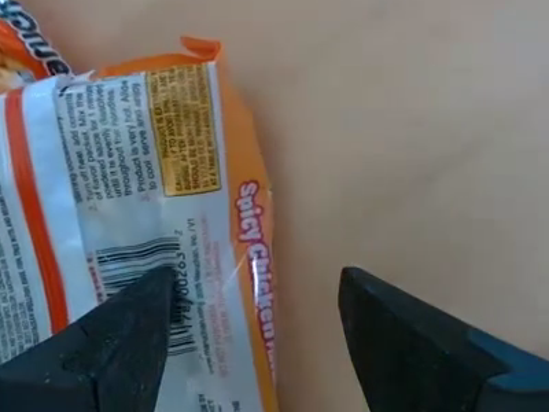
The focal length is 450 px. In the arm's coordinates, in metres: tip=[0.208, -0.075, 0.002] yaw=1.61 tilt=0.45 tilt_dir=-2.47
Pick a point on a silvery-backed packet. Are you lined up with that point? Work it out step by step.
Silvery-backed packet: pixel (56, 216)
Spot straight below the gripper: (254, 283)
Error right in the picture ≈ -0.047 m
Error up in the picture ≈ 0.017 m
Picture right, in the arm's axes = (cos(yaw), sin(yaw)) = (cos(1.61), sin(1.61)) = (-0.039, 0.999)
Picture up, in the arm's axes = (-sin(yaw), cos(yaw)) = (-0.999, -0.039)
Move = error right × picture right + error up × picture up = -0.047 × (-0.039, 0.999) + 0.017 × (-0.999, -0.039) = (-0.015, -0.048) m
Target = tip + move = (0.208, -0.075) + (-0.015, -0.048) = (0.193, -0.123) m
Length of the move = √((-0.015)² + (-0.048)²) = 0.050 m
Lined up (within 0.02 m)? 0.050 ≥ 0.02, so no
